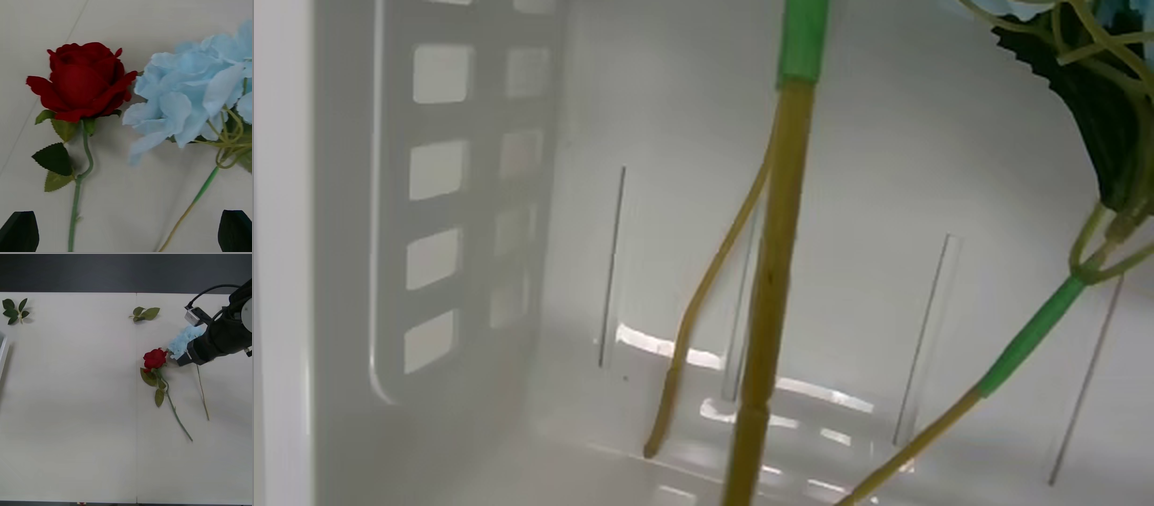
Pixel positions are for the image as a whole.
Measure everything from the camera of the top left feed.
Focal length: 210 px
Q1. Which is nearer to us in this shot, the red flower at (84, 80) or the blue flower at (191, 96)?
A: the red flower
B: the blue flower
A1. B

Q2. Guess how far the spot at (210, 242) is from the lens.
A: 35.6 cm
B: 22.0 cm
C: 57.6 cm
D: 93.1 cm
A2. B

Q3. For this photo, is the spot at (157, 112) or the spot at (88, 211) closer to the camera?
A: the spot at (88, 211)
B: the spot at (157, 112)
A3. B

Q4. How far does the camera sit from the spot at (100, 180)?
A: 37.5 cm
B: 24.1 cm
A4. B

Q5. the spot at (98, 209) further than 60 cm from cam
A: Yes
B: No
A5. B

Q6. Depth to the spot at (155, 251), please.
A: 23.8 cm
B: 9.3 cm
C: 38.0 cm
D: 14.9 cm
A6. A

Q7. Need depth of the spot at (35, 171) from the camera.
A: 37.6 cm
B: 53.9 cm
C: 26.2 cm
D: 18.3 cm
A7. C

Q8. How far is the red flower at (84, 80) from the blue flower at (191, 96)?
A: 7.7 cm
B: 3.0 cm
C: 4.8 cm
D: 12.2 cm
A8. A

